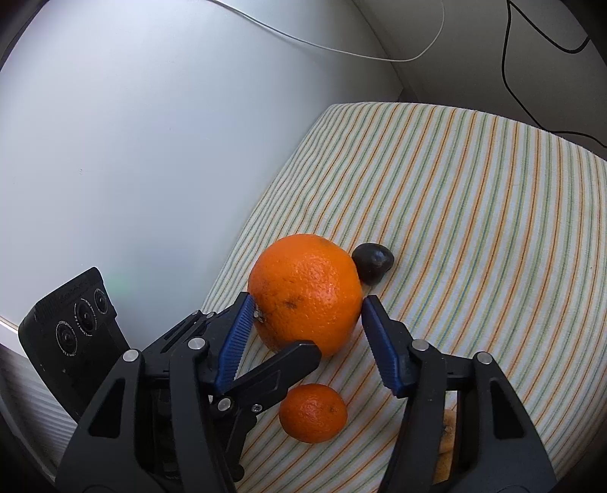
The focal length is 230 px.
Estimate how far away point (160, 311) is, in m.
0.202
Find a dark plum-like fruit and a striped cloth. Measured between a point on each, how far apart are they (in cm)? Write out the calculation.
Dark plum-like fruit: at (373, 262), depth ≈ 12.0 cm
Striped cloth: at (474, 209), depth ≈ 10.1 cm
Gap in the image plane ≈ 6.2 cm
Depth gap = 12.0 − 10.1 = 1.9 cm
Total distance = √(gap in the image plane² + depth gap²) = √(6.2² + 1.9²) = 6.5 cm
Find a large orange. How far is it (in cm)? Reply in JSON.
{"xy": [307, 292], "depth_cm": 10.1}
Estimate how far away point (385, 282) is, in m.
0.121
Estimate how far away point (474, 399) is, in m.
0.045
